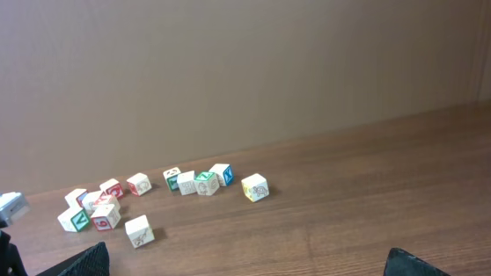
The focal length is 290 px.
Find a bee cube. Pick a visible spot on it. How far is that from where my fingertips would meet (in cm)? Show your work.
Where the fingertips would meet: pixel (246, 262), depth ≈ 9.5 cm
Bee cube: pixel (254, 183), depth ≈ 44.6 cm
Forward = object depth - fingertip depth = 44.6 - 9.5 = 35.1 cm
Right of the fingertips ≈ 1.2 cm
Down from the fingertips ≈ 0.6 cm
Straight-line distance = sqrt(forward^2 + right^2 + down^2) = sqrt(35.1^2 + 1.2^2 + 0.6^2) = 35.1 cm
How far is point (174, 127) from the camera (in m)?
0.611
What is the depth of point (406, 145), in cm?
51.0
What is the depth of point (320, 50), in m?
0.556
